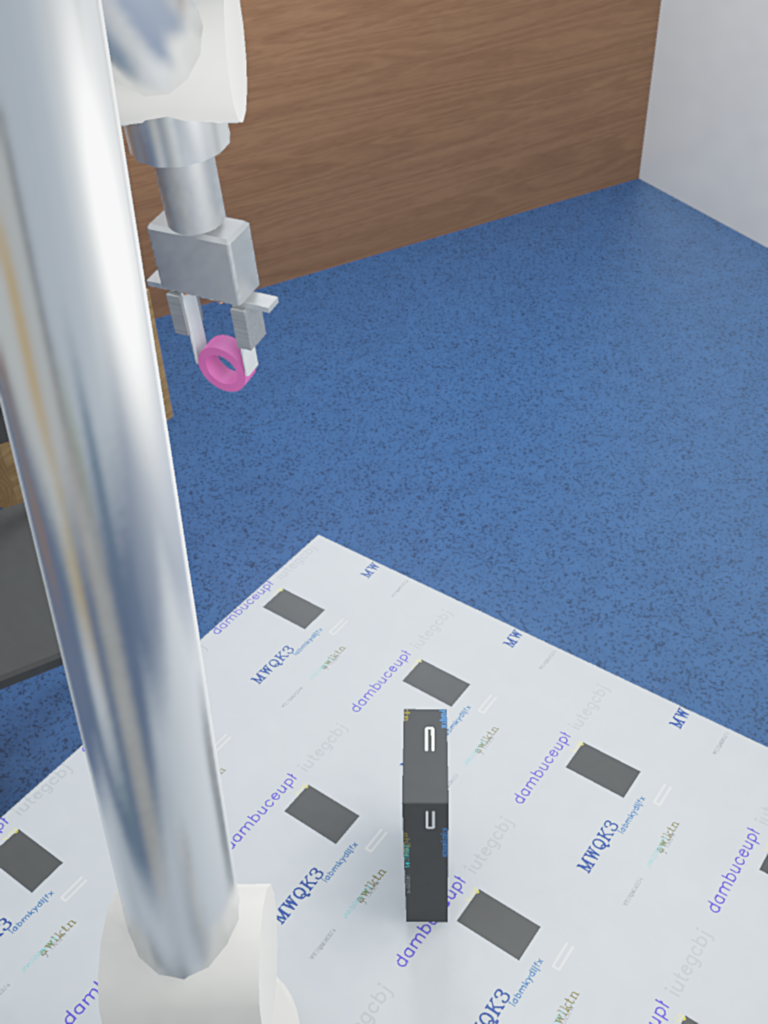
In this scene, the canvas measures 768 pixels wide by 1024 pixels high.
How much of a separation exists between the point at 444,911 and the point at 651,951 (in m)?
0.179

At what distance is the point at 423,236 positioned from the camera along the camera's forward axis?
148.48 inches

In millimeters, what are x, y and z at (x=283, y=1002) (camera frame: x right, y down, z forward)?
(-81, 393, 868)

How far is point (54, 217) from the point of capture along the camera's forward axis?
1.499 ft

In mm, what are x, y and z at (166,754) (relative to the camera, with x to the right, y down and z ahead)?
(-125, 139, 621)

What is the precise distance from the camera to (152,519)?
55.0cm

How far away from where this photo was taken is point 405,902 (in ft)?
3.058

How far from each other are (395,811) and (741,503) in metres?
1.865

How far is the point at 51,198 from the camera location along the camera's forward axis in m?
0.453

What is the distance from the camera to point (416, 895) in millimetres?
924

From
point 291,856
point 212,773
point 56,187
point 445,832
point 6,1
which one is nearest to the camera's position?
point 6,1

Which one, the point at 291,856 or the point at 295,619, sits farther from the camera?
the point at 295,619

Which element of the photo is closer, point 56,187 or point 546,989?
point 56,187

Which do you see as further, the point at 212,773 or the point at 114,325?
the point at 212,773

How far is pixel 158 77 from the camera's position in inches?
27.81

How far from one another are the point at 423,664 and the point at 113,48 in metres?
0.729

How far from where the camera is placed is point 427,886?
0.914m

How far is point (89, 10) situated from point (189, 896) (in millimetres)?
509

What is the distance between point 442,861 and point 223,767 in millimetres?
289

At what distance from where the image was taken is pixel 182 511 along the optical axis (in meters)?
2.709

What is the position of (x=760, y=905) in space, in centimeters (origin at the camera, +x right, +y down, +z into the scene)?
(33.2, 34.7, 95.5)

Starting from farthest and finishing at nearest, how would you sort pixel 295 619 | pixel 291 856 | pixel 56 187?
1. pixel 295 619
2. pixel 291 856
3. pixel 56 187

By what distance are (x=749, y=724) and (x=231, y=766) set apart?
139.1 cm
